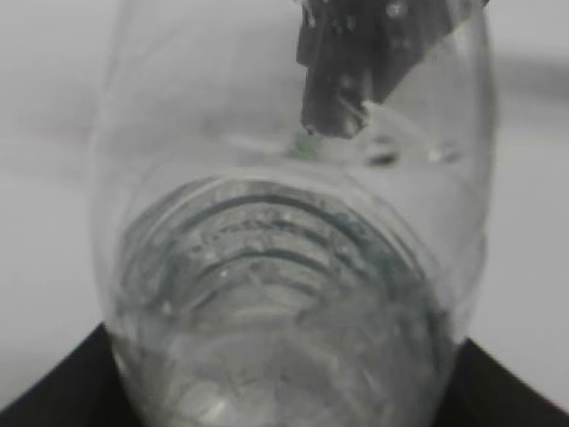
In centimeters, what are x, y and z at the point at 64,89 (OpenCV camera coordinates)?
(-11.3, -6.3, 29.3)

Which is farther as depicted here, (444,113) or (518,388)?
(444,113)

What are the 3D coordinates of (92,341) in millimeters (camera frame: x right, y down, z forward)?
(-32, 21, 98)

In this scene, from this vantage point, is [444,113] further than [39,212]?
Yes

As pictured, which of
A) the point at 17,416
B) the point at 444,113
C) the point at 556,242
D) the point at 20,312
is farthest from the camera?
the point at 444,113

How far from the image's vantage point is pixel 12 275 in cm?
20.5

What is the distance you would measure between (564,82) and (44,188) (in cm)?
31.2

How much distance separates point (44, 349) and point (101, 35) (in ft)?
0.714

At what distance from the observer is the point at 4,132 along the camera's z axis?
26.1 cm

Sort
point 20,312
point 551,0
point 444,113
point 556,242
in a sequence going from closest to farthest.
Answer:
point 20,312, point 556,242, point 444,113, point 551,0

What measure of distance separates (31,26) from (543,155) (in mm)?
293

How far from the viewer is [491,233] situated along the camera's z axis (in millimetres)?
244

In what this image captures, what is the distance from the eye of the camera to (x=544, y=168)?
0.948 feet

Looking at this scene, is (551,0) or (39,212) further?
(551,0)

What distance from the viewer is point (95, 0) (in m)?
0.373

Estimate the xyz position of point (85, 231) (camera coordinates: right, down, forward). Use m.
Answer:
(-0.078, 0.007, 0.227)

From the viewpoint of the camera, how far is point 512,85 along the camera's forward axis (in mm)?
351

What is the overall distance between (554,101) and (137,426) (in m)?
0.320

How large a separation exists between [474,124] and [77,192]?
0.201 meters

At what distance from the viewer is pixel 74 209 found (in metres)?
0.234

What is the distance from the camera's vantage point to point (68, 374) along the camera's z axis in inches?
3.49

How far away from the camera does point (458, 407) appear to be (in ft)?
0.277
